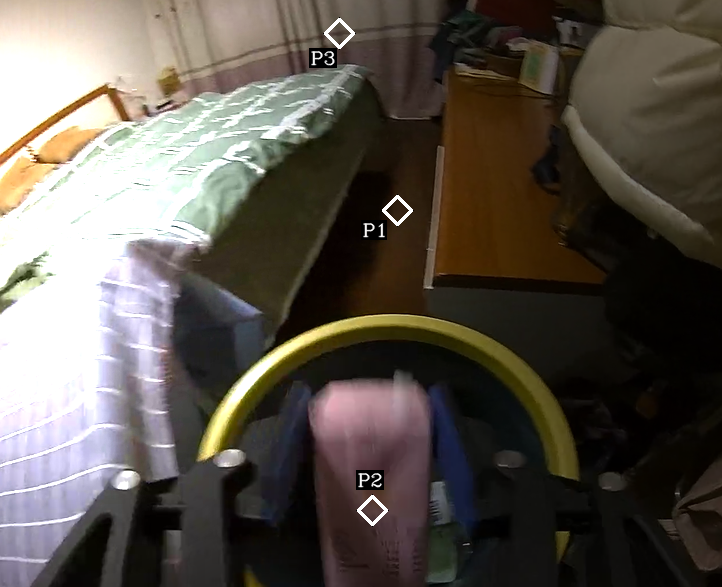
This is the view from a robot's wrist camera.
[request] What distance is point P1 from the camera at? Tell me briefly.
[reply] That's 1751 mm.
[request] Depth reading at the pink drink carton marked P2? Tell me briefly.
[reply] Maybe 86 mm.
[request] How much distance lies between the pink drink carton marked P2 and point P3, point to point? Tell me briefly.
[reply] The distance is about 2935 mm.
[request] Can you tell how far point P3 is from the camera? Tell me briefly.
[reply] Point P3 sits about 2178 mm away.
